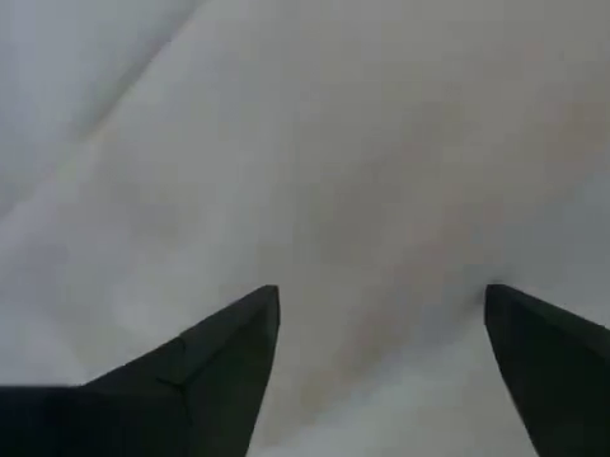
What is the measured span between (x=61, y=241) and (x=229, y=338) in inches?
3.81

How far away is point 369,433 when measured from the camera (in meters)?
0.147

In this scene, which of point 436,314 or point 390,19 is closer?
point 390,19

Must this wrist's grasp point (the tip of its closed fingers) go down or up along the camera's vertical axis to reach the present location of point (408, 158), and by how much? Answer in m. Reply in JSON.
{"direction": "up", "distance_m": 0.039}

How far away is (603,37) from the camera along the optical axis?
9.8 centimetres

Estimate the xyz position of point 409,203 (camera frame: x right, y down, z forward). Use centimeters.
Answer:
(3.1, -0.7, 12.0)

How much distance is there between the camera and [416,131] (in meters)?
0.114

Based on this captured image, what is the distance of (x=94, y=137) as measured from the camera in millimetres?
130

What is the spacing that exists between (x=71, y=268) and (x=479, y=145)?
0.136 meters

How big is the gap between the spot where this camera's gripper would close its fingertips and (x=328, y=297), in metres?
0.028

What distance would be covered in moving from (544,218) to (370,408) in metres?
0.086

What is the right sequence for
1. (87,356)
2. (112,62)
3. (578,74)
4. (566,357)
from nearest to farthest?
(566,357)
(578,74)
(112,62)
(87,356)

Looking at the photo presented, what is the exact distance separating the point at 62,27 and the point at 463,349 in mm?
154

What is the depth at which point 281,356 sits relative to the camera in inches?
5.54

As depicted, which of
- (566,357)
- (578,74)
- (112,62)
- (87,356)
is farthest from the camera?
(87,356)

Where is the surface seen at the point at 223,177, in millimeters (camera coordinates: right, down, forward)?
(-24, -15, 126)

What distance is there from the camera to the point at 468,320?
0.418ft

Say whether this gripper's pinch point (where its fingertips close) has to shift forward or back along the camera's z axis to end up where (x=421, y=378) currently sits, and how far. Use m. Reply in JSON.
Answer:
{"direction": "forward", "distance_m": 0.029}

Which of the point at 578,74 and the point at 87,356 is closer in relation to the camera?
the point at 578,74

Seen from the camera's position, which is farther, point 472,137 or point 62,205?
point 62,205

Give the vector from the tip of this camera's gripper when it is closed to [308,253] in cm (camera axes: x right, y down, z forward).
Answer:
(-2.0, -1.1, 2.1)

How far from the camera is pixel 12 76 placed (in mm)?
129

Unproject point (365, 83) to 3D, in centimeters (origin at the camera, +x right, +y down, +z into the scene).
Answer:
(1.7, -4.0, 11.3)

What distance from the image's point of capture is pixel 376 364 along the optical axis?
13.8cm

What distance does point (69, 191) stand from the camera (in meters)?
0.136

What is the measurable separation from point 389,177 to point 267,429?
0.102m

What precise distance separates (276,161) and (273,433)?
0.325 ft
